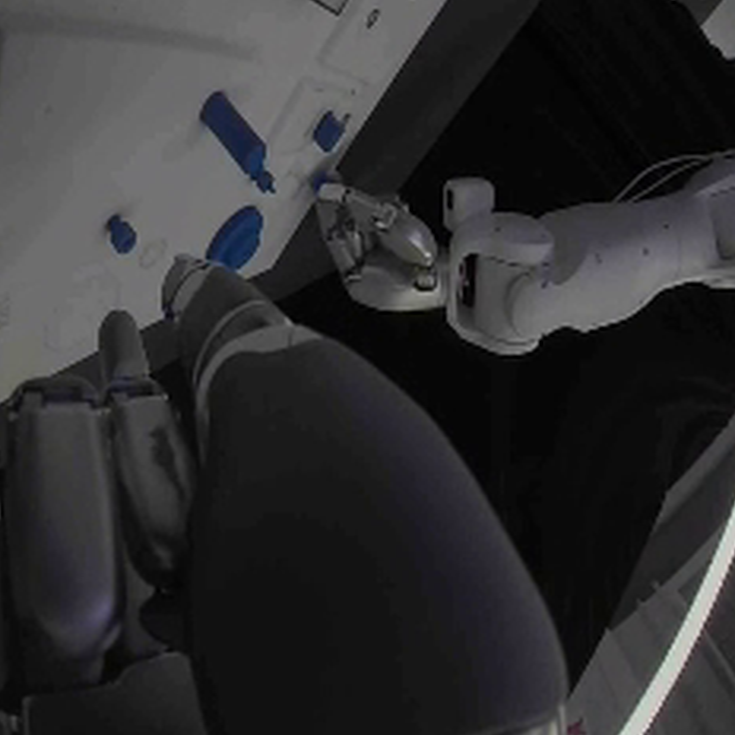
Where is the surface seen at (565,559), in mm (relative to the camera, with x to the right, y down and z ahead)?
(502, 358, 981)

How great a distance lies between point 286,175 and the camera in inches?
14.41

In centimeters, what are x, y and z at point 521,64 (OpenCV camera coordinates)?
(50.4, -71.7, 117.8)

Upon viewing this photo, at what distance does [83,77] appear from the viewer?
0.388 feet

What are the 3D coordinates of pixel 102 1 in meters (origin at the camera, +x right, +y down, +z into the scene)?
(-0.088, -0.112, 0.114)

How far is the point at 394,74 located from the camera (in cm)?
39.2

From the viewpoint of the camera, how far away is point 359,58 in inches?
12.01

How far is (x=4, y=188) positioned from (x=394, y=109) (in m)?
0.437

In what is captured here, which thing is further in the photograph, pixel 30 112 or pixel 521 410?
pixel 521 410

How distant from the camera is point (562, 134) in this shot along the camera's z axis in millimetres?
1180

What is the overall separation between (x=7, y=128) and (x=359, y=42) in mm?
251

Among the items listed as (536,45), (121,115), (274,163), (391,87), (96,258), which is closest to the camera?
(121,115)

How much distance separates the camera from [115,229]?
0.602 feet

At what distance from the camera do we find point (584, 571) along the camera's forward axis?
38.96 inches

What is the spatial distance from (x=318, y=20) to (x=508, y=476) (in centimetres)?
88.9

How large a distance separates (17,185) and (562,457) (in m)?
1.087

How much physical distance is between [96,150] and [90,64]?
0.123 ft

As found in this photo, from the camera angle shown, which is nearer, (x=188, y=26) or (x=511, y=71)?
(x=188, y=26)

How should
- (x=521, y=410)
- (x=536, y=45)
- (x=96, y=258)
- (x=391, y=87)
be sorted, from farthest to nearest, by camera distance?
1. (x=536, y=45)
2. (x=521, y=410)
3. (x=391, y=87)
4. (x=96, y=258)

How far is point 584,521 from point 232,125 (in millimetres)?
1089

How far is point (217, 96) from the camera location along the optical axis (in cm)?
18.9

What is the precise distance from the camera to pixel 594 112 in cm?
122.4

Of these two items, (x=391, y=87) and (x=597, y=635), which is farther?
(x=597, y=635)
